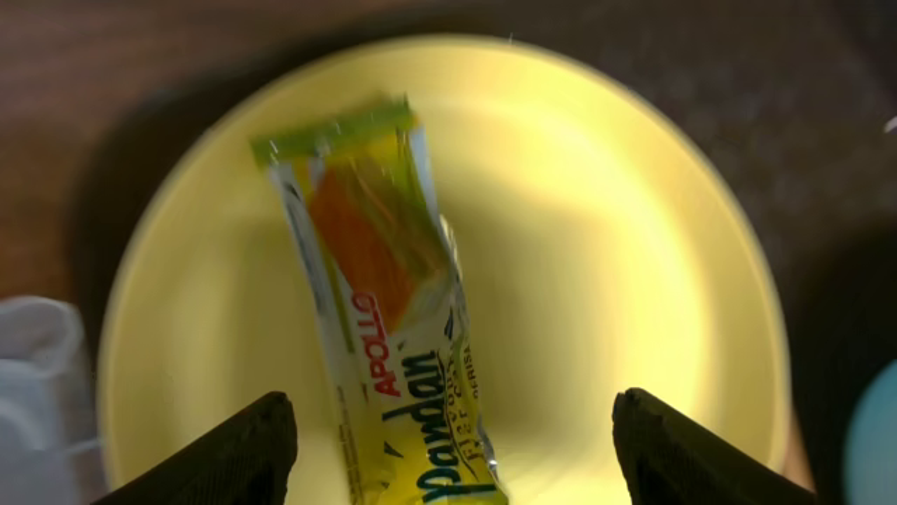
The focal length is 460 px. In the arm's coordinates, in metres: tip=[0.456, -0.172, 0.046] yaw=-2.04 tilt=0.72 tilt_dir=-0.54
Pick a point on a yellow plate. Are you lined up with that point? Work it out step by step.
Yellow plate: at (621, 295)
Going straight down, the gripper lands at: (440, 403)
Offset right in the image ≈ 0.060 m
Offset up in the image ≈ 0.034 m
Image right, in the arm's axes = (cos(yaw), sin(yaw)) = (cos(-2.04), sin(-2.04)) = (-0.452, -0.892)
Image up, in the arm's axes = (-sin(yaw), cos(yaw)) = (0.892, -0.452)
Move = offset right * image right + offset up * image up = 0.060 * (-0.452, -0.892) + 0.034 * (0.892, -0.452) = (0.003, -0.069) m
Goal = tip + move = (0.456, -0.172) + (0.003, -0.069) = (0.459, -0.241) m
Distance to move = sqrt(0.003^2 + (-0.069)^2) = 0.069 m
Lined up (within 0.02 m)? 0.069 >= 0.02, so no
